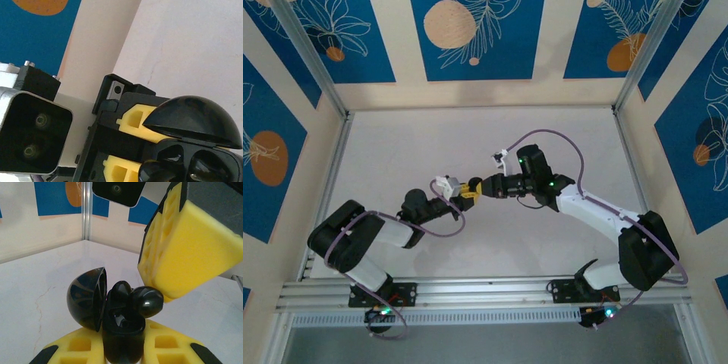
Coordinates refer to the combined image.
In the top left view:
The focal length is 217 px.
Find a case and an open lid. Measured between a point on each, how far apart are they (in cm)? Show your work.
Case: at (238, 179), depth ~ 8.0 cm
Open lid: at (197, 117), depth ~ 8.4 cm
Offset in the image plane ~ 2.7 cm
Depth offset = 8.4 - 8.0 = 0.4 cm
Total distance = sqrt(offset in the image plane**2 + depth offset**2) = sqrt(2.7**2 + 0.4**2) = 2.7 cm
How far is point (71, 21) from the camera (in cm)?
58.1
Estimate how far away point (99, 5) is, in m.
0.593
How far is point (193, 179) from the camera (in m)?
0.091
